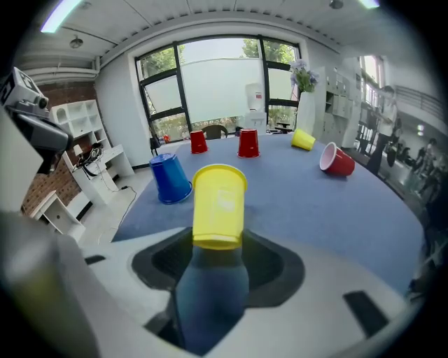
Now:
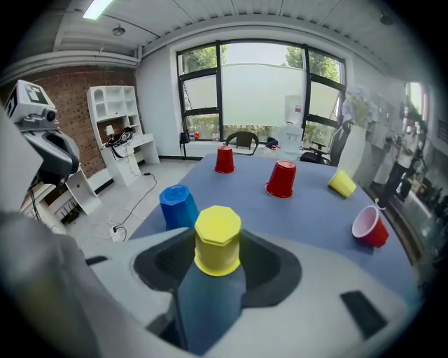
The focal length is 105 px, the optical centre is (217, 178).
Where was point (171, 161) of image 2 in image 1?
[146, 169]
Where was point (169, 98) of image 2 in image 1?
[133, 105]
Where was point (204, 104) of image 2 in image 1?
[169, 106]
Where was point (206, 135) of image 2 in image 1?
[175, 136]
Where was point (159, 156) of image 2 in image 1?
[133, 167]
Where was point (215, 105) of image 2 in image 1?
[180, 105]
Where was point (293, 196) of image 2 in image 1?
[262, 155]
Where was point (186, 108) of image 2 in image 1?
[151, 113]
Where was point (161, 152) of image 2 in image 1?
[133, 163]
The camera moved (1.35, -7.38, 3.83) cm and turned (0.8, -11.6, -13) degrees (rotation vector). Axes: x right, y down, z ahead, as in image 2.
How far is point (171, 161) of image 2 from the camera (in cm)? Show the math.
Same point in image 1: (146, 169)
Lens distortion: too large to triangulate
Estimated depth ≈ 250.5 cm
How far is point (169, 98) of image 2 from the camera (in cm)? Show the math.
Same point in image 1: (133, 105)
Lens distortion: too large to triangulate
Estimated depth ≈ 179.2 cm
